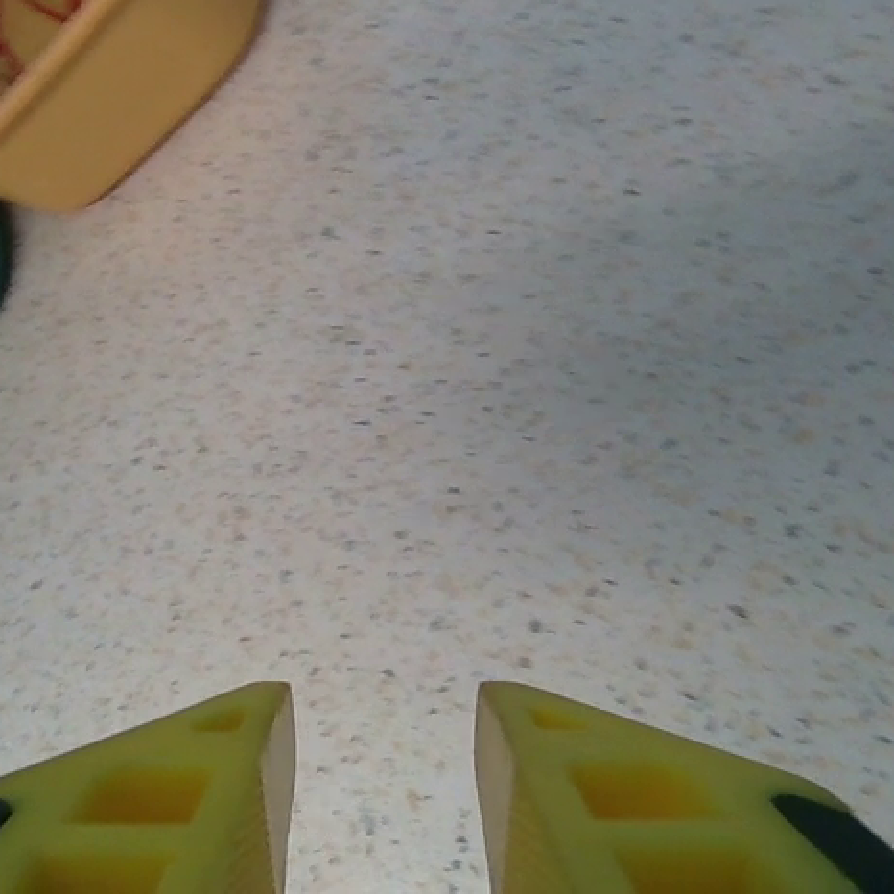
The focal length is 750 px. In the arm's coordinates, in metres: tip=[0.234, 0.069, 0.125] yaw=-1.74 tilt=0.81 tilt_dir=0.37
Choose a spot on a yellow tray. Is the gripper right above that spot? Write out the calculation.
Yellow tray: at (112, 77)
Going straight down, the gripper lands at: (597, 656)
Error right in the image ≈ -0.138 m
Error up in the image ≈ 0.189 m
Image right, in the arm's axes = (cos(yaw), sin(yaw)) = (cos(-1.74), sin(-1.74)) = (-0.168, -0.986)
Image up, in the arm's axes = (-sin(yaw), cos(yaw)) = (0.986, -0.168)
Move = error right * image right + error up * image up = -0.138 * (-0.168, -0.986) + 0.189 * (0.986, -0.168) = (0.210, 0.104) m
Goal = tip + move = (0.234, 0.069) + (0.210, 0.104) = (0.444, 0.173) m
Distance to move = sqrt(0.210^2 + 0.104^2) = 0.234 m
Lined up (within 0.02 m)? 0.234 >= 0.02, so no
